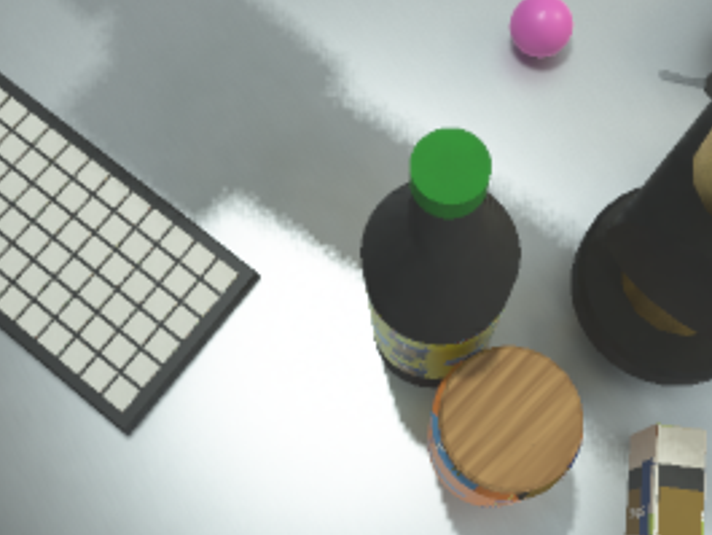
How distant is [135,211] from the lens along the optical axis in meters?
0.660

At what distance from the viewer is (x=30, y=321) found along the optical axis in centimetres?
64.4

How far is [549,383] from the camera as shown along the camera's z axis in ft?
1.614

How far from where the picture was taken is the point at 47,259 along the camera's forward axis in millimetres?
654

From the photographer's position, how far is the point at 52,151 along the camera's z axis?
2.210 feet

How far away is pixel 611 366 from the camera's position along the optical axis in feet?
2.083
